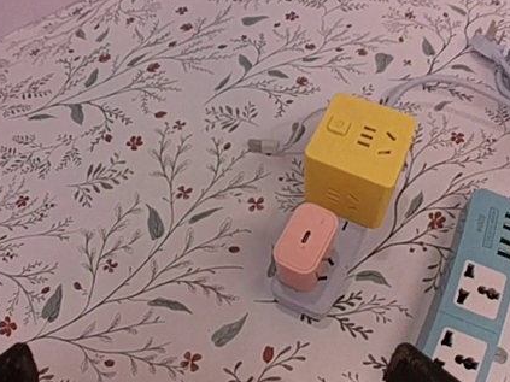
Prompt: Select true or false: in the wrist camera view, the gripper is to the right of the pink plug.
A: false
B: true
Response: A

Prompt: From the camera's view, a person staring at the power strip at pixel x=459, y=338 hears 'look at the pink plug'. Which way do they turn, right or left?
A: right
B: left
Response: B

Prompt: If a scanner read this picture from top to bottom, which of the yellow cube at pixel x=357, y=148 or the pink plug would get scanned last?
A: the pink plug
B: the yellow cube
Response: A

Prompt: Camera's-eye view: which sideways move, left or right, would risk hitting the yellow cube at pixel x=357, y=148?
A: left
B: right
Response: B

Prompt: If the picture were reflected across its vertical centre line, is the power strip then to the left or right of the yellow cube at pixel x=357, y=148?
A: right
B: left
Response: B

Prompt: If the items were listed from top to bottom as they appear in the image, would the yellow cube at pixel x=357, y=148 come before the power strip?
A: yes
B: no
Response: A

